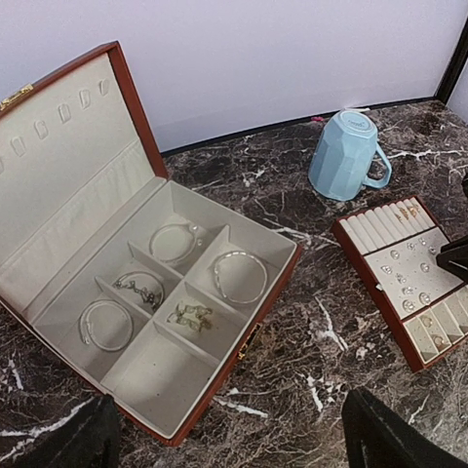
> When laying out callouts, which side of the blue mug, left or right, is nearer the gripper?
left
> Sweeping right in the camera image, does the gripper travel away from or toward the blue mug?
toward
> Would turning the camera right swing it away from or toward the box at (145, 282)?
away from
